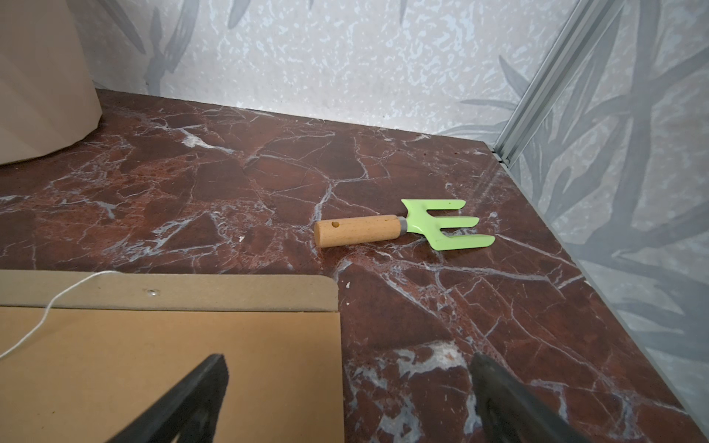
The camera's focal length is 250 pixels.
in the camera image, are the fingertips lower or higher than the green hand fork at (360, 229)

lower

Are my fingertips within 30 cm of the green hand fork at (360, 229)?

yep

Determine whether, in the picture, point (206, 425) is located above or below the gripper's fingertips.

below

